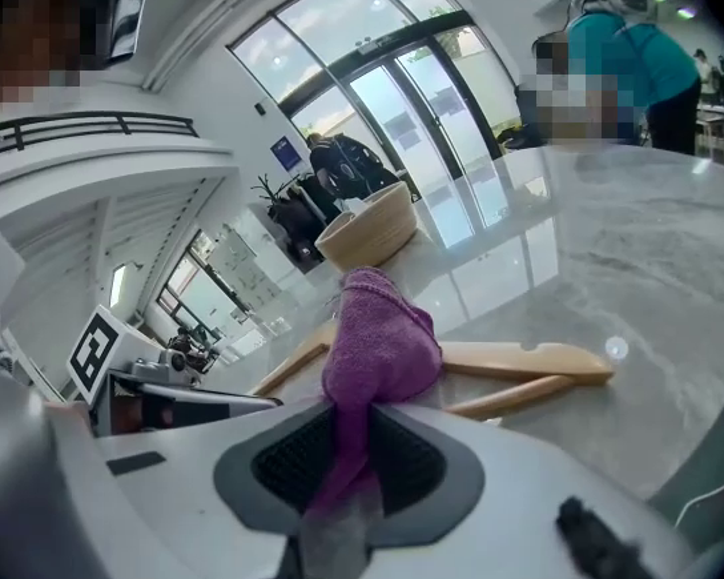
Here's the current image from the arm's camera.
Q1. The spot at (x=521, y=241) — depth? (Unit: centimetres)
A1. Approx. 19.7 centimetres

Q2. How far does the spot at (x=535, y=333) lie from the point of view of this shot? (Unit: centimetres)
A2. Approx. 11.5 centimetres

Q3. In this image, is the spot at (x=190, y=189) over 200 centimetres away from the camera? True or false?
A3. True

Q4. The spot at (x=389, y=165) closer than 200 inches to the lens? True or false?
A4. True

